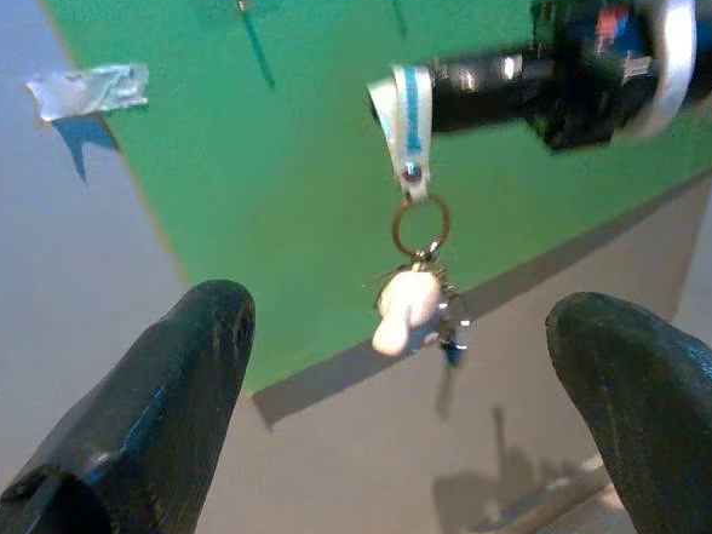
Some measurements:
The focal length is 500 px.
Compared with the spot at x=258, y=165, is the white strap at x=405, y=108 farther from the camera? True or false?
false
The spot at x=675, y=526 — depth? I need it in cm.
6.7
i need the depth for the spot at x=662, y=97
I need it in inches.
7.1
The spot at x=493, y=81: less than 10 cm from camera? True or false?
false
